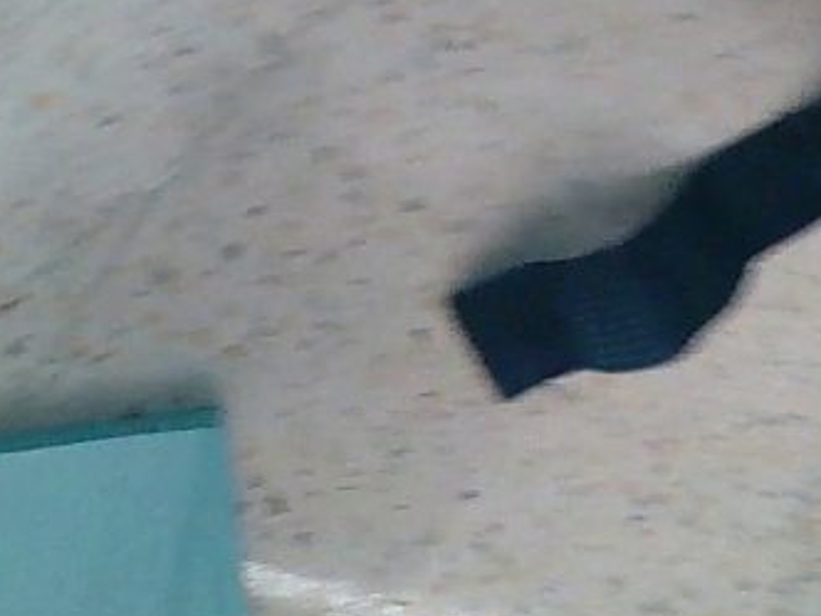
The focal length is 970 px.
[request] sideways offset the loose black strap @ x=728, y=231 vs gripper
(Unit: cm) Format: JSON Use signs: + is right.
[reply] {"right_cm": 6.3}
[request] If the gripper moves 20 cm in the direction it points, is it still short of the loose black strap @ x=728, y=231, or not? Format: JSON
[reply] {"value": false}
